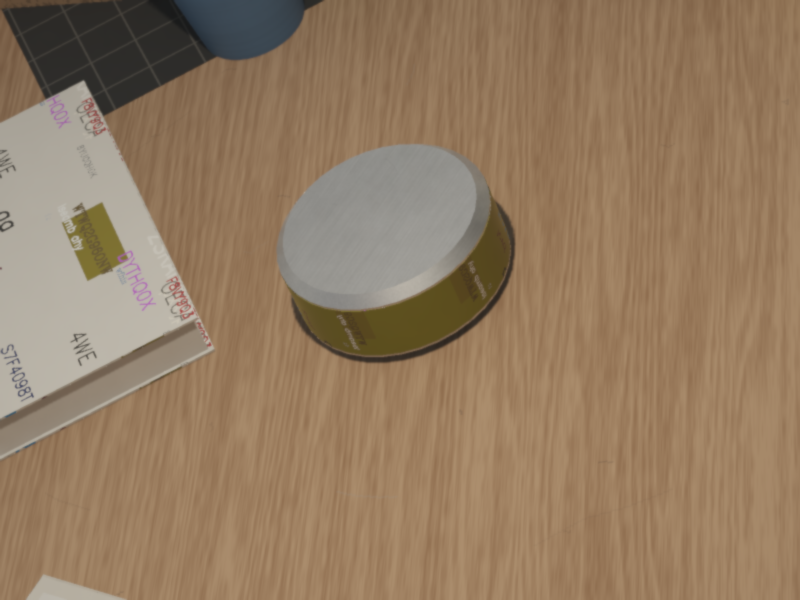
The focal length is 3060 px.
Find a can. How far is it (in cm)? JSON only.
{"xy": [394, 250], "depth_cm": 113.6}
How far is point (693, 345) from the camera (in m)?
1.104
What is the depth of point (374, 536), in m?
1.091
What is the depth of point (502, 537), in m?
1.071
